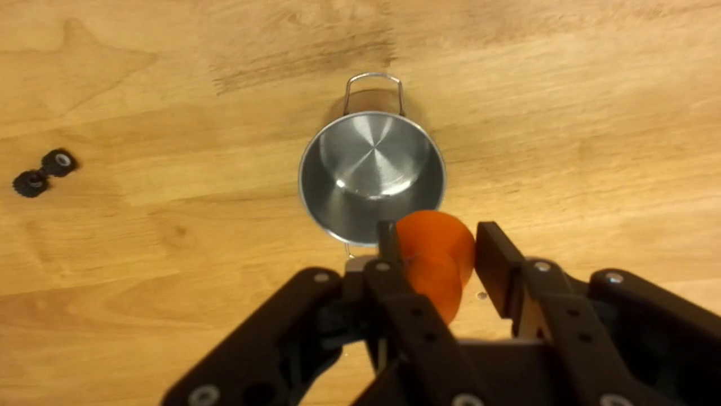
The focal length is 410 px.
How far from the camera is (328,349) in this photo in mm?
120

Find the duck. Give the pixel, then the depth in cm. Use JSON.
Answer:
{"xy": [436, 263], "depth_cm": 15.2}

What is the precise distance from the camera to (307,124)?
0.32 meters

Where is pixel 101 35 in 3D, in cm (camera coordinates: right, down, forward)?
(-18.6, -12.1, 29.6)

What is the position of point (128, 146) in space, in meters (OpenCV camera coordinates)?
(-0.190, -0.047, 0.338)

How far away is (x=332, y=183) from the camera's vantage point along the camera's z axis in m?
0.33

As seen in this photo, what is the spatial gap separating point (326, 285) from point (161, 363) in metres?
0.44

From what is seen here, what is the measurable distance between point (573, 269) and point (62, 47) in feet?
1.50

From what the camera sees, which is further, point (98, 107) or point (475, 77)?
point (98, 107)

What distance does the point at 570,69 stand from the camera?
29.4 cm

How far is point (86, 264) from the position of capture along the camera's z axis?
402 mm

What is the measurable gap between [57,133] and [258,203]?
16.8 centimetres

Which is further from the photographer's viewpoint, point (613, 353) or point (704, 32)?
point (704, 32)

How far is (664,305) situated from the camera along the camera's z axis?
10.7cm

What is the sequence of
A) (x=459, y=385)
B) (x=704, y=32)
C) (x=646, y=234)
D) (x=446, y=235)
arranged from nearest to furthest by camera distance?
(x=459, y=385), (x=446, y=235), (x=704, y=32), (x=646, y=234)

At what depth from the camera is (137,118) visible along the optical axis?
0.33 m

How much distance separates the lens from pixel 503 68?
11.65 inches

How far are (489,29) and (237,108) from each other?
192mm
